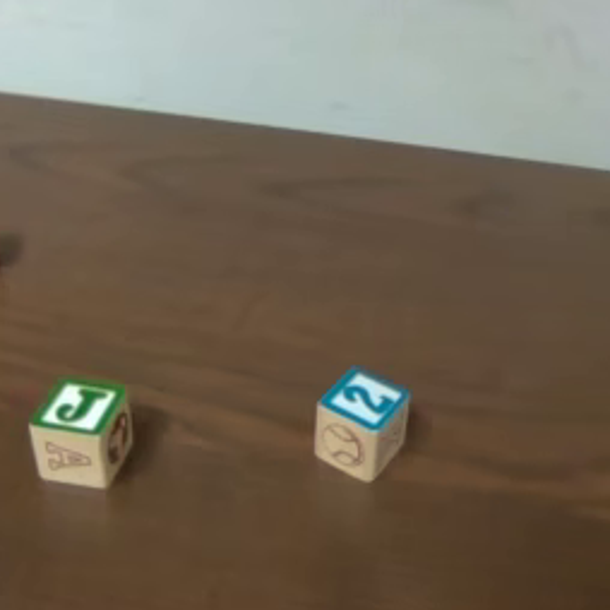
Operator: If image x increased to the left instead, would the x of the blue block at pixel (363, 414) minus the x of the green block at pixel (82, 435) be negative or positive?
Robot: negative
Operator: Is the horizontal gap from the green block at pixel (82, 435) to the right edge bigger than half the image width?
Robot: yes
